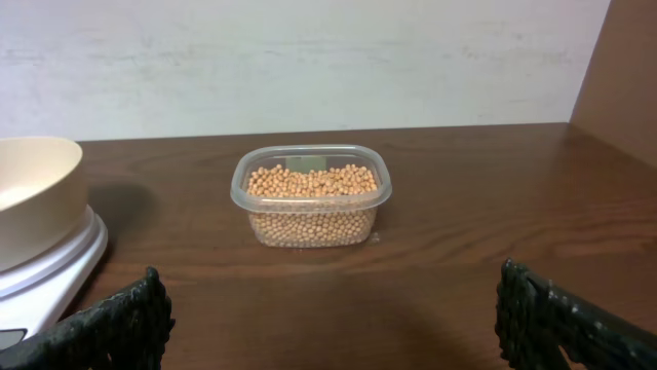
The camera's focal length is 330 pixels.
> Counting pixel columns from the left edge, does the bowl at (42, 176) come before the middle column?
yes
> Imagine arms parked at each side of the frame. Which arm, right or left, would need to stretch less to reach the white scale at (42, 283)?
left
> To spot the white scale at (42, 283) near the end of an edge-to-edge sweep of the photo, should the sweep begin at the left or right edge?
right
